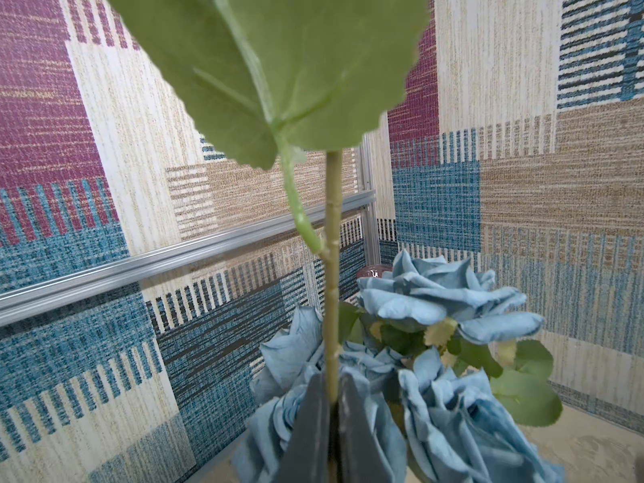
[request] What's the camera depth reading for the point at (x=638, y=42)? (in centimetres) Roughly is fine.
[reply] Estimated at 35 centimeters.
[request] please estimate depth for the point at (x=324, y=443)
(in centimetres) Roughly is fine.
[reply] Roughly 7 centimeters from the viewpoint.
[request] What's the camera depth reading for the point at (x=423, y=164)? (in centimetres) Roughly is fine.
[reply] Roughly 63 centimeters from the viewpoint.
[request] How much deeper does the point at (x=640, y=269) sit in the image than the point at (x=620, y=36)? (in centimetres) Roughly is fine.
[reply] Depth difference is 6 centimeters.
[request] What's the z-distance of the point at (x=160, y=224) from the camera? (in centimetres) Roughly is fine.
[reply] Estimated at 45 centimeters.
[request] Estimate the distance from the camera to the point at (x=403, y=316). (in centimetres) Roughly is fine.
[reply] I'd say 14 centimeters.
